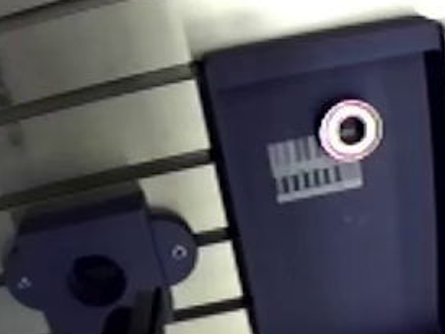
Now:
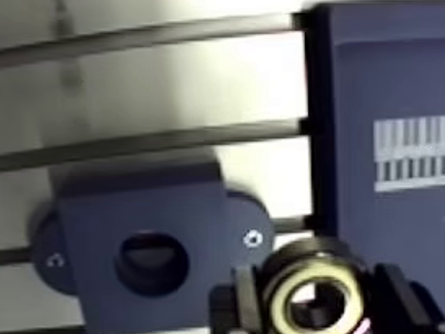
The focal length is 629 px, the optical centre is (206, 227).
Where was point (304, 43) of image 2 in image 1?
[197, 88]
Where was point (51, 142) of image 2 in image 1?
[8, 190]
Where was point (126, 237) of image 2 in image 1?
[73, 260]
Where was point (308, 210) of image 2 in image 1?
[224, 223]
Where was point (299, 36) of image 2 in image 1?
[192, 83]
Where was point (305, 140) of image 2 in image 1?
[212, 167]
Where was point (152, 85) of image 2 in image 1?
[80, 137]
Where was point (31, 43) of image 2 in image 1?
out of view
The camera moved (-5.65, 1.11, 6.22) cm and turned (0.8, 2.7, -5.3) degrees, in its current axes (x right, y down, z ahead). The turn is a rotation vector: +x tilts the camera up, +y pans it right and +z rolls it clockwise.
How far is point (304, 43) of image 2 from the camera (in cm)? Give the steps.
Same point in image 1: (197, 88)
Lens distortion: too large to triangulate
Estimated depth ≈ 27.1 cm
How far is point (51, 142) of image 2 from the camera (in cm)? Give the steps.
Same point in image 1: (8, 190)
Lens distortion: too large to triangulate
Estimated depth ≈ 28.3 cm
